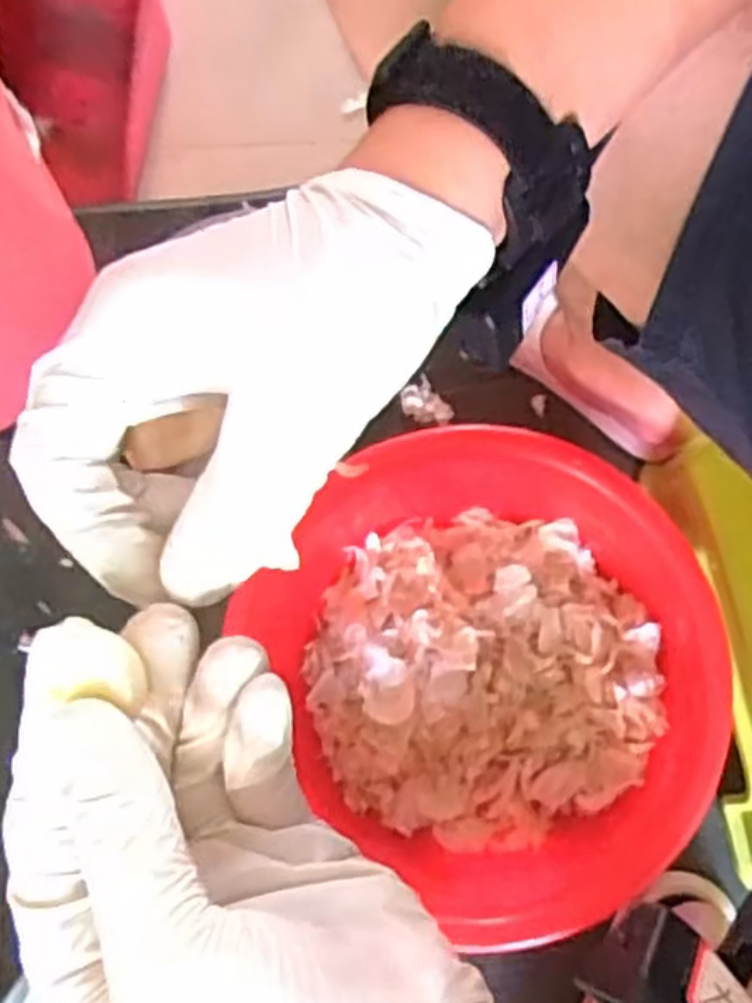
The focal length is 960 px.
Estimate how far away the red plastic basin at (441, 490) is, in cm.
70.3
